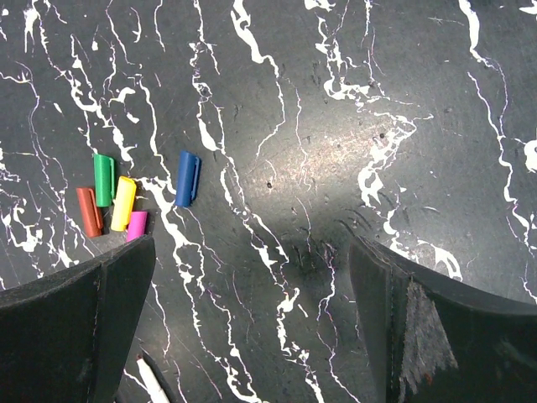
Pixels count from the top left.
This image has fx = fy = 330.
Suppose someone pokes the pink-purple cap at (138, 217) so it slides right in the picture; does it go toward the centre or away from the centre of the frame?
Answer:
Toward the centre.
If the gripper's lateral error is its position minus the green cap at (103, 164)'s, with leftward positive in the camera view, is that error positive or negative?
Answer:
Negative.
